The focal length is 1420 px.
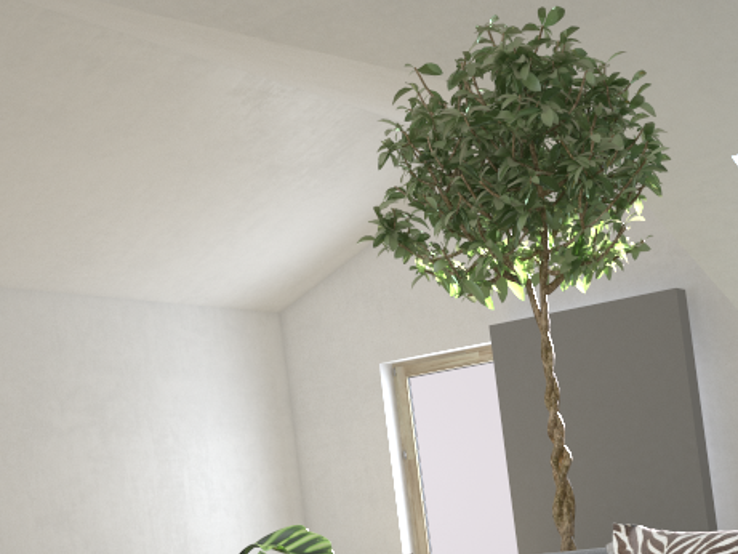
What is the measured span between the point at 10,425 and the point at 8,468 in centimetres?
31

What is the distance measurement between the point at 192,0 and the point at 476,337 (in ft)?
17.8

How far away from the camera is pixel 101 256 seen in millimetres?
10498

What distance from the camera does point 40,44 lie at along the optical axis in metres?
8.05

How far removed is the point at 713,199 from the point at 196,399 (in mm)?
5242

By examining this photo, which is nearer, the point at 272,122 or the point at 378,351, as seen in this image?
the point at 272,122

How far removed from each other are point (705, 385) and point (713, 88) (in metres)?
4.03

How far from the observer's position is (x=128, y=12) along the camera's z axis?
7.14m

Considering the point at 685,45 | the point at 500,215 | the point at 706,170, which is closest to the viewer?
the point at 500,215

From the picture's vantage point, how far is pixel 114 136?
30.1ft

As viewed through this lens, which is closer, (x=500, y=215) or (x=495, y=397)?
(x=500, y=215)

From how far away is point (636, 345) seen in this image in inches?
416

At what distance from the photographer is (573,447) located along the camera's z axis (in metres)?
10.8

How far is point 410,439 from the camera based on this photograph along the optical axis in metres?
12.2

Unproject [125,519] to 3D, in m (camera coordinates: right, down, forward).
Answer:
(-1.83, 1.83, 10.75)

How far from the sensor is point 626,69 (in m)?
6.97

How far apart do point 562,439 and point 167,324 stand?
8.32m

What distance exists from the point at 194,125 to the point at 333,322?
346cm

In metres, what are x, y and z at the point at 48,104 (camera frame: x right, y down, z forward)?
(-1.84, -0.98, 8.58)

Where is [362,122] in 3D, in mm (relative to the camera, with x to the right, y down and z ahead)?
(-35, -1088, 10388)

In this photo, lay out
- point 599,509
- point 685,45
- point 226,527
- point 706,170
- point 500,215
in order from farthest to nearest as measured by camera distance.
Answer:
point 226,527 → point 599,509 → point 706,170 → point 685,45 → point 500,215

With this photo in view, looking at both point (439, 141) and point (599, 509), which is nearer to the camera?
point (439, 141)

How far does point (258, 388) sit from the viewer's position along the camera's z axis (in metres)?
12.4
